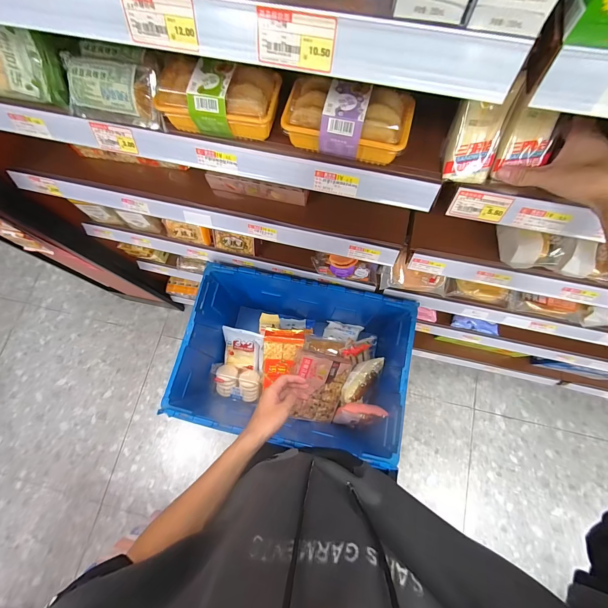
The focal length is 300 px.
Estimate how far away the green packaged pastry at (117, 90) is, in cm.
42.0
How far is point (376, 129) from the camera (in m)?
0.347
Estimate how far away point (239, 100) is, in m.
0.367
